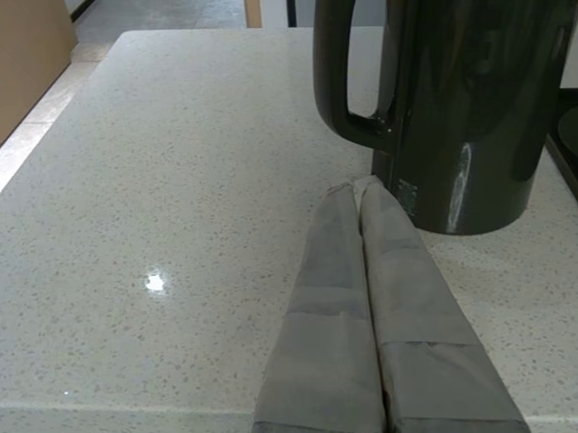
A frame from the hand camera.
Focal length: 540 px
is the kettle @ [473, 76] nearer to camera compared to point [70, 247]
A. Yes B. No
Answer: A
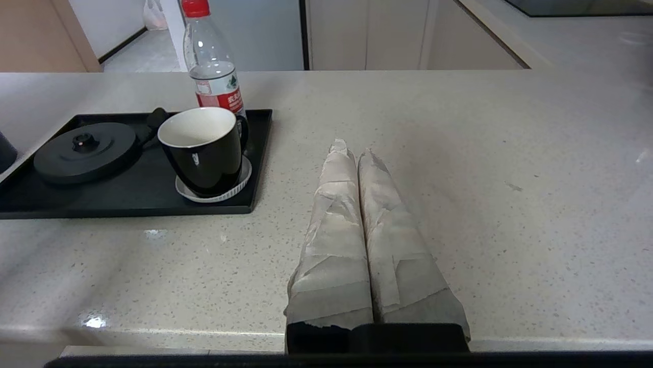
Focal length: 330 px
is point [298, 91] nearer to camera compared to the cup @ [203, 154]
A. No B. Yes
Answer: A
